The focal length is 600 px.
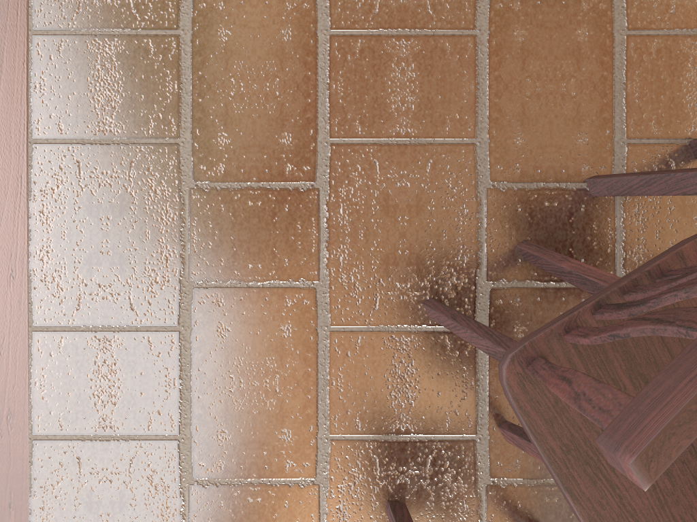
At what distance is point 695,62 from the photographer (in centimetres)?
167

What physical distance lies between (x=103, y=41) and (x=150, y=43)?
0.42 ft

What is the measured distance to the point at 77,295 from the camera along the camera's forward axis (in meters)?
1.67

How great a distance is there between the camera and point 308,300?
1.67 metres

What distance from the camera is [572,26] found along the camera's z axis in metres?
1.67

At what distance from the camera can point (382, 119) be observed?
1666 mm

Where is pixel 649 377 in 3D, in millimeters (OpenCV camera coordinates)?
(405, 157, 811)

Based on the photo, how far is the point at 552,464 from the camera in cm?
81

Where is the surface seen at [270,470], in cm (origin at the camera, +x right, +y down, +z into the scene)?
(-21, 58, 167)

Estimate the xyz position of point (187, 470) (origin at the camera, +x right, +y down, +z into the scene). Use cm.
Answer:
(-44, 58, 167)

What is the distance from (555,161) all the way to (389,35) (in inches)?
22.6

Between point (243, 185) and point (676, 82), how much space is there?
1.23m

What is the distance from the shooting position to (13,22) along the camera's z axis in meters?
1.67

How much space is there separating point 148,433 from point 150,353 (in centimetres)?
22

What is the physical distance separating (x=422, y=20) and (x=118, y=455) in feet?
4.80

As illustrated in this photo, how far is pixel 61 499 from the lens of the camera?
1.67 metres

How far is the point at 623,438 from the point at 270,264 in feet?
4.45

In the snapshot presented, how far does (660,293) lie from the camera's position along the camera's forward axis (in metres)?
0.61
